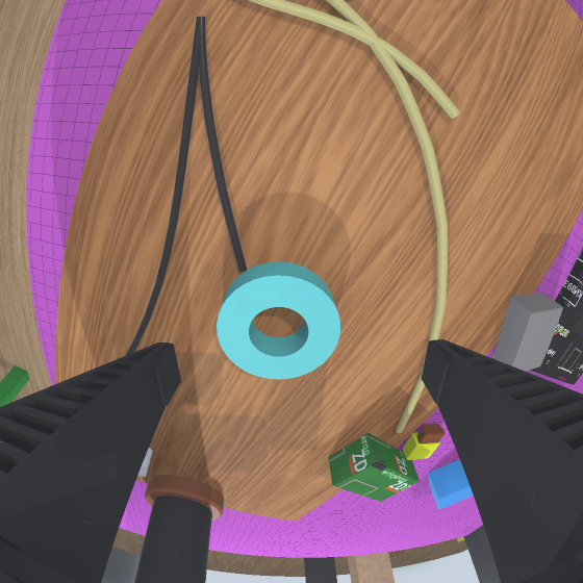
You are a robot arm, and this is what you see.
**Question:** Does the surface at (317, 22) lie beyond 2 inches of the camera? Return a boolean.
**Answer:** true

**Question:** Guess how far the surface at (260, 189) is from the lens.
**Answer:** about 5.7 inches

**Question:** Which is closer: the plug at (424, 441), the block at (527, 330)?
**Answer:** the block

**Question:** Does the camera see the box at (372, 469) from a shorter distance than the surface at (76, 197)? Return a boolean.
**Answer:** false

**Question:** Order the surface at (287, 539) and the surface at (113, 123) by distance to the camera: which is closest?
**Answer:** the surface at (113, 123)

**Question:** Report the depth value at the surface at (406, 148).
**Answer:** about 5.4 inches

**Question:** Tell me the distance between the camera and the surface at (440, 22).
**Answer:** about 4.1 inches

